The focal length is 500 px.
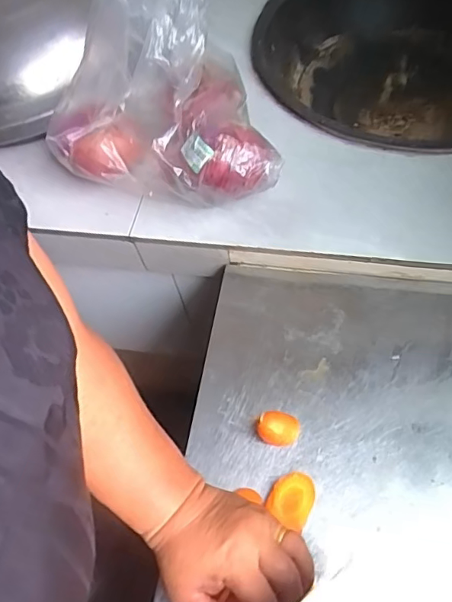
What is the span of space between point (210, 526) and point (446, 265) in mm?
346

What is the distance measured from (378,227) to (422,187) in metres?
0.082

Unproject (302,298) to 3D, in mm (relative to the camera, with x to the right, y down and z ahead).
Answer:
(87, -3, 560)

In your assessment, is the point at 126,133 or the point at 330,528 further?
the point at 126,133

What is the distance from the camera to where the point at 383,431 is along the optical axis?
0.462 metres

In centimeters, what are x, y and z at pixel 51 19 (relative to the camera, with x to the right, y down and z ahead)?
(-20.7, -33.7, 60.8)

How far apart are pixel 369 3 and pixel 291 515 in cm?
76.4

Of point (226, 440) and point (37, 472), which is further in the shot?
point (226, 440)

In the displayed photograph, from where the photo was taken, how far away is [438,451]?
1.465 ft

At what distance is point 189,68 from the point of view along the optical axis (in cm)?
52.8

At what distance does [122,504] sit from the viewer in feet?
1.236

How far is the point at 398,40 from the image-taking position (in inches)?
32.08

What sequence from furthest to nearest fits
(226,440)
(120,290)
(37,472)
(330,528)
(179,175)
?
1. (120,290)
2. (179,175)
3. (226,440)
4. (330,528)
5. (37,472)

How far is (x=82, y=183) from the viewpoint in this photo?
59.9cm

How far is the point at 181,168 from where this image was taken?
20.64 inches

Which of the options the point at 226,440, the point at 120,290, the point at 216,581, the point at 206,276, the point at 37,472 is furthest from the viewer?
the point at 120,290

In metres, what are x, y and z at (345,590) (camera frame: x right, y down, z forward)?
(0.096, 0.232, 0.398)

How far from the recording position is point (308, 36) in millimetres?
802

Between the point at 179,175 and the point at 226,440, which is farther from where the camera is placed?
the point at 179,175

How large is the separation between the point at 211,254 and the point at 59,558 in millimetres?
424

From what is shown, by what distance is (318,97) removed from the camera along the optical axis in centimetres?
88.0

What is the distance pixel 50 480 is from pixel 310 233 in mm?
418

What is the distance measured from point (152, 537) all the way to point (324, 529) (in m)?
0.145
